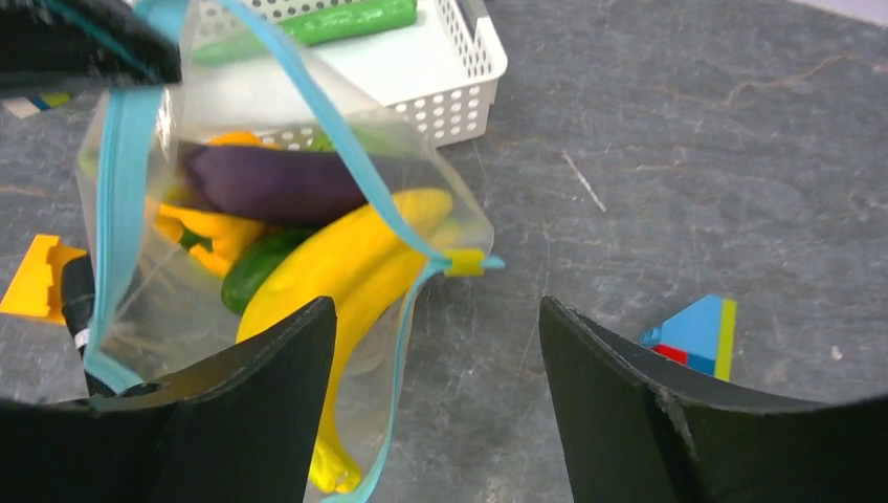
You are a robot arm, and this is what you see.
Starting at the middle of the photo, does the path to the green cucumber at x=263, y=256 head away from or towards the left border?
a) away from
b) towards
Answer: b) towards
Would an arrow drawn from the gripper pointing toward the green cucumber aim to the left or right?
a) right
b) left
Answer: b) left
